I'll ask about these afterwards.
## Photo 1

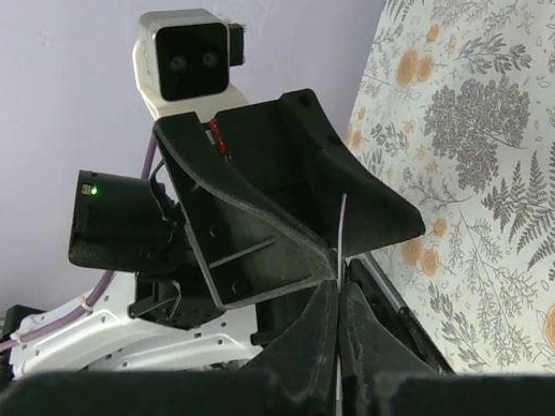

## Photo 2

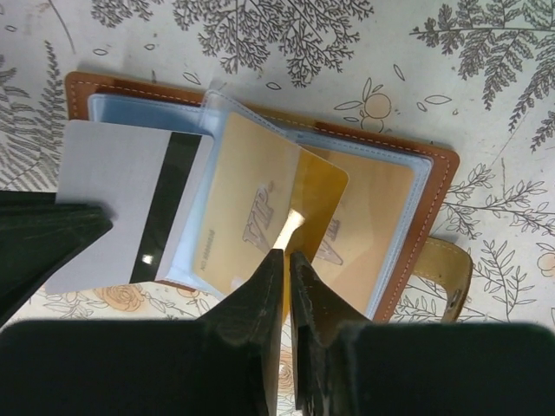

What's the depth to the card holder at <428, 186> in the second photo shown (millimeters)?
148 mm.
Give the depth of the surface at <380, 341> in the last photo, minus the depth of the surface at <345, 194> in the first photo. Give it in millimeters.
-193 mm.
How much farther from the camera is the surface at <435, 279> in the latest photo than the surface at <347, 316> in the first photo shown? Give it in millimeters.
66 mm.
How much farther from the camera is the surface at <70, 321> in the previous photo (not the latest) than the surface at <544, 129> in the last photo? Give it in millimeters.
306 mm.
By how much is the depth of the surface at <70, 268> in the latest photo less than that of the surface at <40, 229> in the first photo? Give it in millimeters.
586 mm.
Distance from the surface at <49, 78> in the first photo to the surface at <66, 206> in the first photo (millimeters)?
189 mm.
